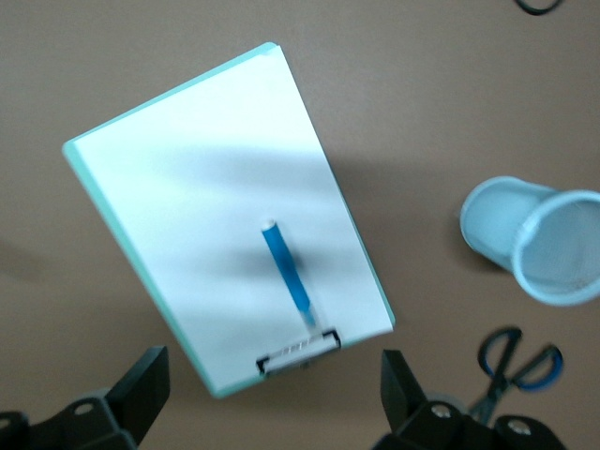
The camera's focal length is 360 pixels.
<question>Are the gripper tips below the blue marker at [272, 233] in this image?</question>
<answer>yes</answer>
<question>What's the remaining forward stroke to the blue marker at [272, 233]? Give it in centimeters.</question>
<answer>19.6 centimeters</answer>
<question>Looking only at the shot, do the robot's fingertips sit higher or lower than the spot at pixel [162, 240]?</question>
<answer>lower</answer>
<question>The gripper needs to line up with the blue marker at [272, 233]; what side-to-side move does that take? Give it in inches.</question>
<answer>0.7 inches to the left</answer>
